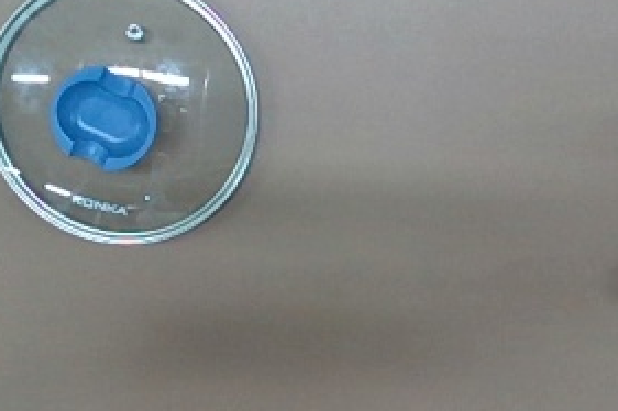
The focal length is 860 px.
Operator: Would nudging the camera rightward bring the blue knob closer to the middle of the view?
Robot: No
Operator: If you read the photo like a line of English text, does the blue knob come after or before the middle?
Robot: Before
